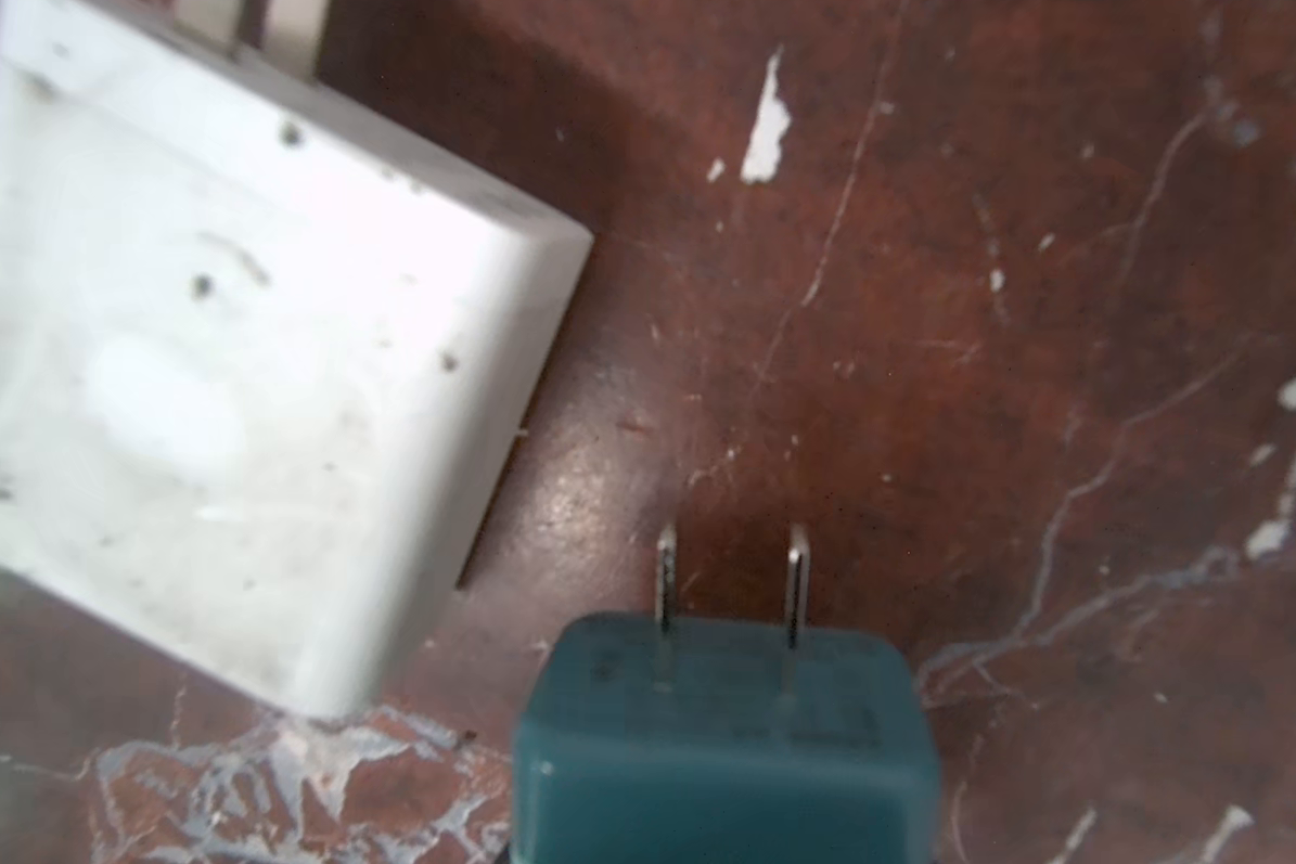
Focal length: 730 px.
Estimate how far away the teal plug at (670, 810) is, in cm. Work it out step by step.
Real size ≈ 4.0 cm
Opposite edges: (514, 810), (937, 810)
Size in the image = 937 - 514 = 423 px
Distance = focal length × real size / size in the image = 730 × 4.0 / 423 = 6.9 cm
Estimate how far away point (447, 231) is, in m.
0.066
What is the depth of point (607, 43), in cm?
8.9
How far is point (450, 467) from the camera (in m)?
0.076
